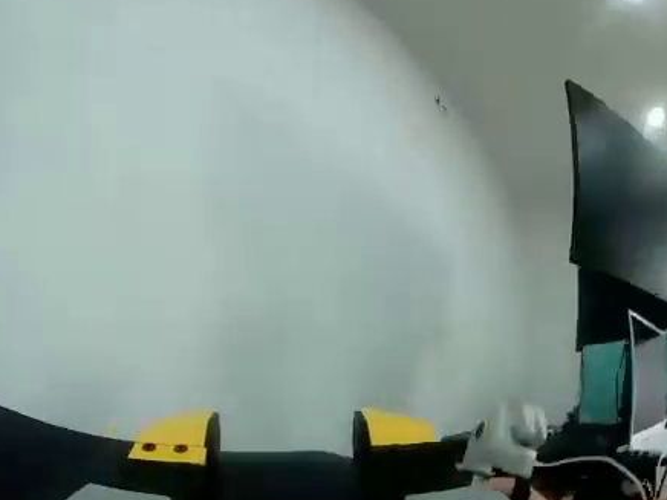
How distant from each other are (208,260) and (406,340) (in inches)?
26.82

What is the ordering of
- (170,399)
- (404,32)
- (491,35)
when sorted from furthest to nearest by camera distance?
(404,32), (491,35), (170,399)

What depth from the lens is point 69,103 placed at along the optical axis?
381 mm

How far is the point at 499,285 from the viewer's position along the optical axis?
1.837 meters

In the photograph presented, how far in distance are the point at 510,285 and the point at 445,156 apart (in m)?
1.164

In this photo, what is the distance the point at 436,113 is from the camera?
1496mm

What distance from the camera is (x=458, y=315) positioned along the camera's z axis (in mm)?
1303

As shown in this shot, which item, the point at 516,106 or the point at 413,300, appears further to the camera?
the point at 516,106

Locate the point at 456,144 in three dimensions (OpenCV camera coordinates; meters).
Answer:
(0.674, -0.571, 1.600)

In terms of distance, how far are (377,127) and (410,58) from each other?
29.42 inches

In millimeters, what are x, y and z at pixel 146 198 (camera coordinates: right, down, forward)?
(-317, -94, 483)

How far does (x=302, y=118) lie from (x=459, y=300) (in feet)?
3.268

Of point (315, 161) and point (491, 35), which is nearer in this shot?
point (315, 161)

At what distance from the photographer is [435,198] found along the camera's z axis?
4.177 feet

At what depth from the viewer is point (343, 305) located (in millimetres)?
795

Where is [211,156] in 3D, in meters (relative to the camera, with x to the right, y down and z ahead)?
(-0.235, -0.188, 0.590)

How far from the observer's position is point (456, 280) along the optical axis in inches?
52.23

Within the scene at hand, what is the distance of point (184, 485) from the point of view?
0.055 metres

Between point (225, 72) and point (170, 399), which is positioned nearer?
point (170, 399)

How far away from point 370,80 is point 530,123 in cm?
121.4

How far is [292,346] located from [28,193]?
59.4 cm

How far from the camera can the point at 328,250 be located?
783mm

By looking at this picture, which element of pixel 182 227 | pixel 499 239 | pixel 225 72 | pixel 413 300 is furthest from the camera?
pixel 499 239
